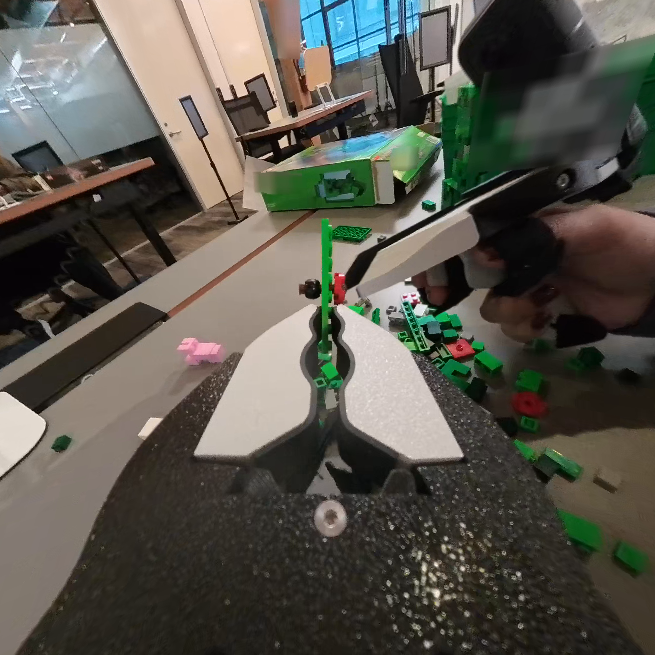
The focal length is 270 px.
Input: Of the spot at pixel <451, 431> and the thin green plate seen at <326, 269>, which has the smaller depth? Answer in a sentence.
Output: Checking the spot at pixel <451, 431> against the thin green plate seen at <326, 269>, the one with less depth is the spot at pixel <451, 431>.
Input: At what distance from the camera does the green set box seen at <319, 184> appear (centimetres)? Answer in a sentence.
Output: The estimated depth of the green set box seen at <319, 184> from the camera is 51.2cm.
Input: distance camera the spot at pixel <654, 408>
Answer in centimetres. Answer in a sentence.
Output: Relative to the camera, the spot at pixel <654, 408> sits at a depth of 15.6cm.
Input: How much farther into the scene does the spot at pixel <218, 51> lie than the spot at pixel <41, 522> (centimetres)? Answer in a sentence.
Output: Along the viewing axis, the spot at pixel <218, 51> lies beyond the spot at pixel <41, 522> by 331.5cm.
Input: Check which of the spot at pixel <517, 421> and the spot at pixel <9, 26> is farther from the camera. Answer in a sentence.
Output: Comparing how far the spot at pixel <517, 421> and the spot at pixel <9, 26> are from the camera, the farther is the spot at pixel <9, 26>.
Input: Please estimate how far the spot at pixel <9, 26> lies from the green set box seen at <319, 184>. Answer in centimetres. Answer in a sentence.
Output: As the crow flies, the spot at pixel <9, 26> to the green set box seen at <319, 184> is 384.8cm.
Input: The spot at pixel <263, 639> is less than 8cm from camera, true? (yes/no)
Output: yes
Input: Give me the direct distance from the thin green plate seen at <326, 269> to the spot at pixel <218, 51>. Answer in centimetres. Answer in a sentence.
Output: The distance separating the thin green plate seen at <326, 269> and the spot at pixel <218, 51> is roughly 506.4cm.
